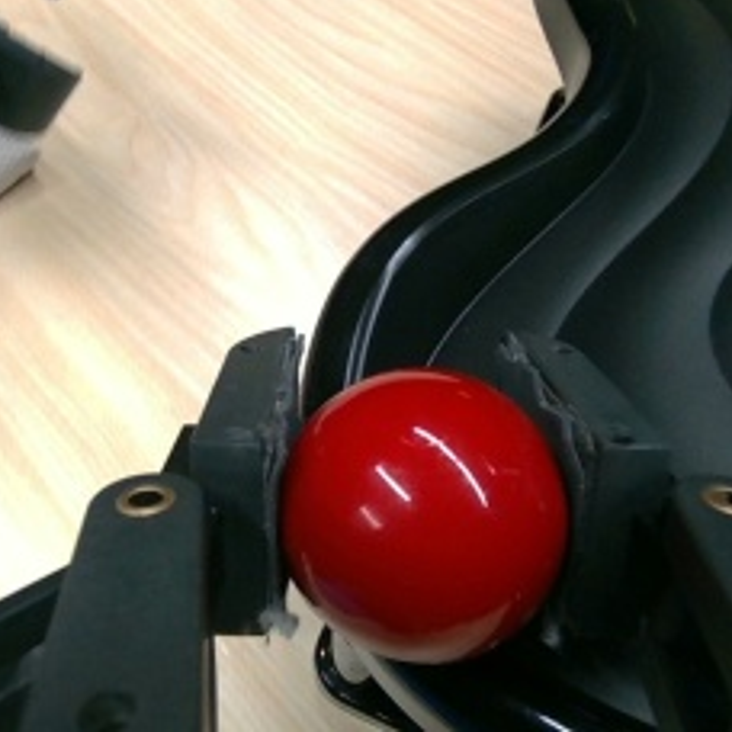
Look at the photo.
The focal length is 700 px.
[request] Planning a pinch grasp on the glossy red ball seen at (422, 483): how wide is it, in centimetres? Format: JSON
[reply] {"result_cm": 3}
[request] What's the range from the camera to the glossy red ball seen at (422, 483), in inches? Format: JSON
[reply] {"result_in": 3}
